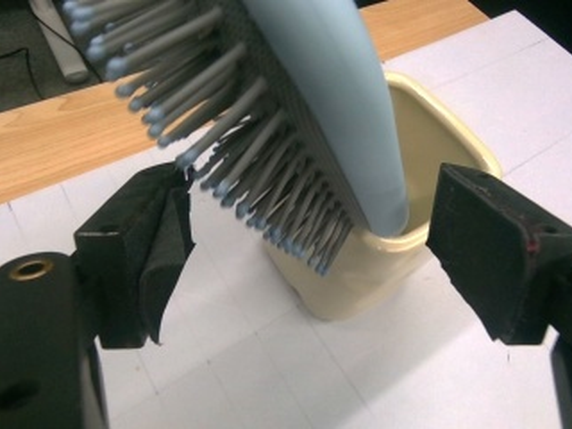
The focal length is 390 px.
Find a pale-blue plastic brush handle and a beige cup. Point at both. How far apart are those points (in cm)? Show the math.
Pale-blue plastic brush handle: pixel (313, 31), depth ≈ 5.9 cm
Beige cup: pixel (376, 261), depth ≈ 14.9 cm
Offset in the image plane ≈ 5.4 cm
Depth offset = 14.9 - 5.9 = 9.0 cm
Distance = sqrt(offset in the image plane^2 + depth offset^2) = sqrt(5.4^2 + 9.0^2) = 10.5 cm
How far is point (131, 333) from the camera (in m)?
0.08
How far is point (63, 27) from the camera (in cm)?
124.2
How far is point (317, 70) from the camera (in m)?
0.06
